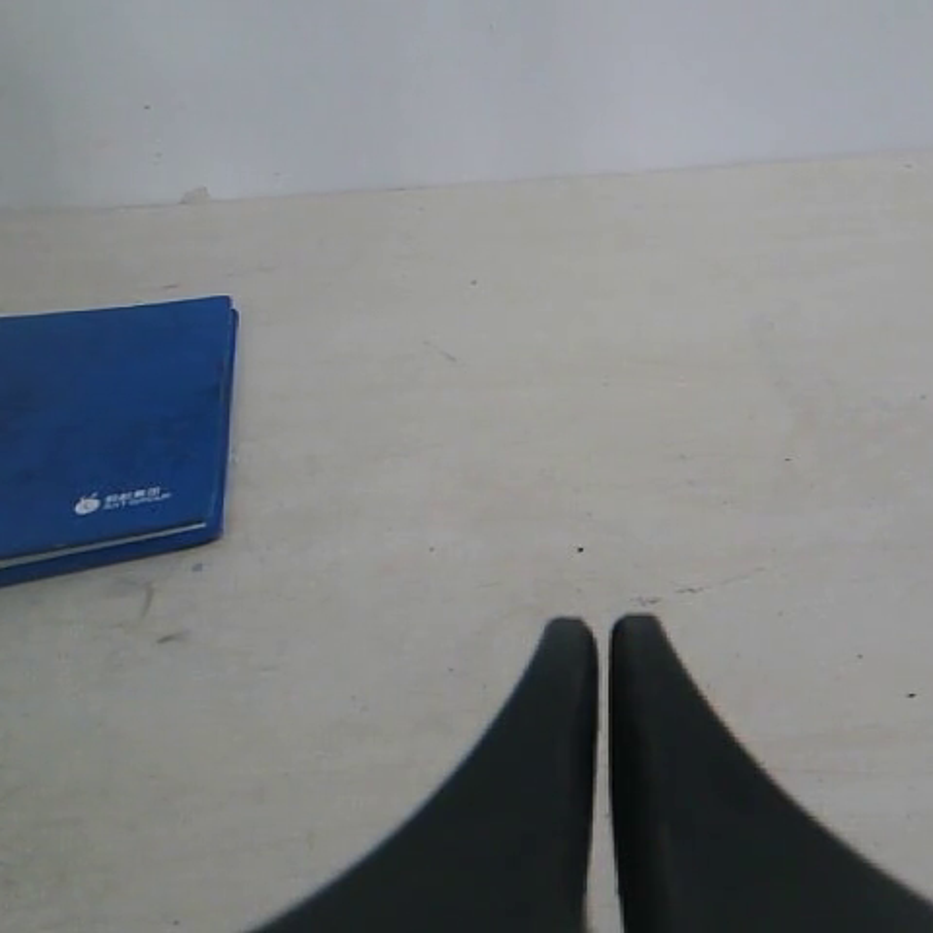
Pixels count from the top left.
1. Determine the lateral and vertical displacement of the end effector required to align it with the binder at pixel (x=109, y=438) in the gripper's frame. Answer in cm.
It's 21.1cm to the left and 7.8cm down in the gripper's frame.
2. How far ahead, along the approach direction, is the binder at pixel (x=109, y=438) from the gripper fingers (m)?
Still 0.287m.
